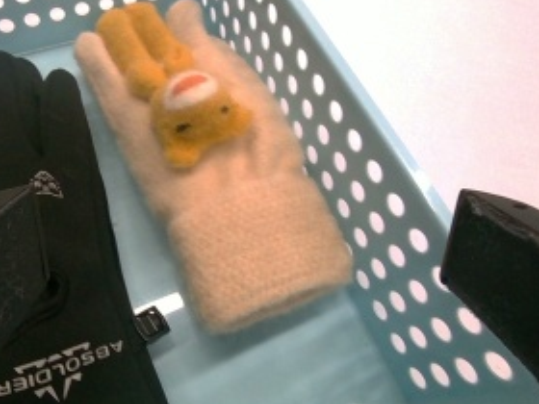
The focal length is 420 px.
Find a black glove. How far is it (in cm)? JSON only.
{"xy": [72, 387], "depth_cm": 15.3}
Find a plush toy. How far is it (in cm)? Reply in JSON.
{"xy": [199, 118], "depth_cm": 17.2}
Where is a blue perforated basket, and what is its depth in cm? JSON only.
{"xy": [380, 368], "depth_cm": 19.0}
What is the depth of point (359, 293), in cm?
19.4
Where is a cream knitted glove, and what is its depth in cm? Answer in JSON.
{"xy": [239, 206], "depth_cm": 17.3}
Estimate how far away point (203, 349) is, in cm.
18.9
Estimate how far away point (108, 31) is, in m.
0.235
